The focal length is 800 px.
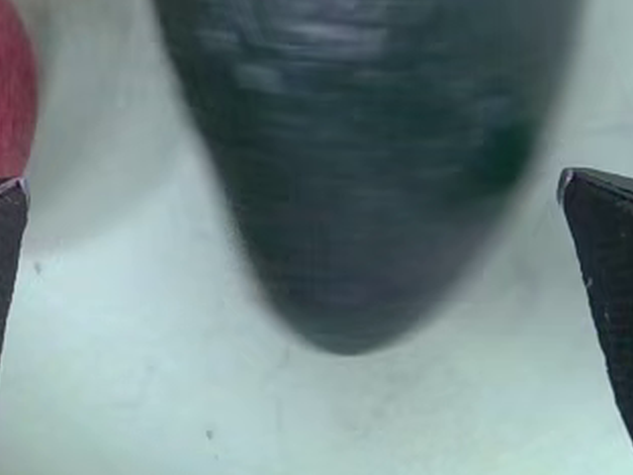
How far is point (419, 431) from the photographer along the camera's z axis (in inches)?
5.80

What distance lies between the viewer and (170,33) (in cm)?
9.2

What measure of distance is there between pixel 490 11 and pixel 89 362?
10.0 centimetres

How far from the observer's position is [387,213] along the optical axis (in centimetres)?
9.5

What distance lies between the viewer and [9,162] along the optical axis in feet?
0.39

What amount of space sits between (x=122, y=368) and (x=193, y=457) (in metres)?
0.02

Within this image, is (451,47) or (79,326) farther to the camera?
(79,326)

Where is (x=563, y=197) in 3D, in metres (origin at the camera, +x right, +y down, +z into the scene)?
(0.031, -0.006, 0.107)

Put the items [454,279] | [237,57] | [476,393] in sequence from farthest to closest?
1. [476,393]
2. [454,279]
3. [237,57]

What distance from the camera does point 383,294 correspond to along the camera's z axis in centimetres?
10.8

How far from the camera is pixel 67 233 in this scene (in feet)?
0.48

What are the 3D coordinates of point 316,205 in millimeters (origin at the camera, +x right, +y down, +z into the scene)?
(0, -4, 94)

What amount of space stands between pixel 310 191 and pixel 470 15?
2.7 cm

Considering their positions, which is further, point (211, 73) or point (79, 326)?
point (79, 326)

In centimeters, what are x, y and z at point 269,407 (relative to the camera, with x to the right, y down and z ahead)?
(-0.9, 3.0, 15.0)

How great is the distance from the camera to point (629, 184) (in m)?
0.10

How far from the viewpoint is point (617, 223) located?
0.09 meters

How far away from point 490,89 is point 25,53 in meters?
0.07

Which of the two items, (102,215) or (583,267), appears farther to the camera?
(102,215)

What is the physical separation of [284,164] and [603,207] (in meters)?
0.04

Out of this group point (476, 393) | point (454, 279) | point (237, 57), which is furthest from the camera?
point (476, 393)

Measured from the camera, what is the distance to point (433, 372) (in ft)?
0.47
